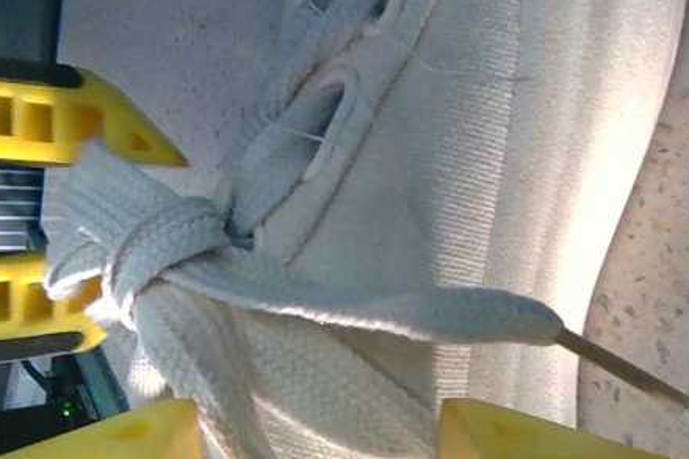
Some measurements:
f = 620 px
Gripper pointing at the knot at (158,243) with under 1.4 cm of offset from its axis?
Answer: No.
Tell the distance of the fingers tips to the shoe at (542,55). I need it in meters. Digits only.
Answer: 0.071
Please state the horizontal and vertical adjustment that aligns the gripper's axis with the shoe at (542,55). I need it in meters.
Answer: right by 0.038; up by 0.049
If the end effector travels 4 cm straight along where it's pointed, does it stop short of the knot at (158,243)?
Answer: No.
